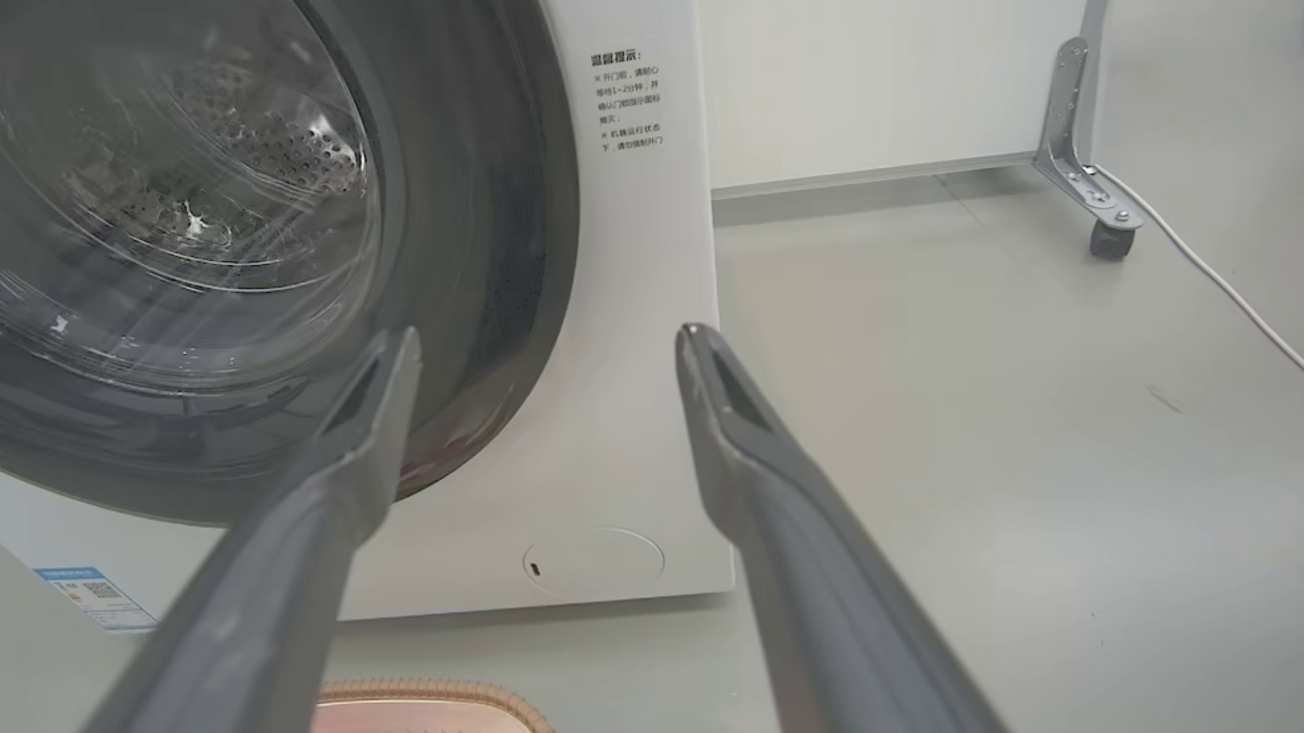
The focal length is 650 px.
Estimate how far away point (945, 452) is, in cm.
58.0
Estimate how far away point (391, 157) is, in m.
0.290
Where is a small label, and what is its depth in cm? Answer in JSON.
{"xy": [626, 77], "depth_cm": 27.9}
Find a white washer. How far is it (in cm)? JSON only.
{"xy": [561, 521], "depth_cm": 44.7}
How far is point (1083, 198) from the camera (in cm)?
81.3
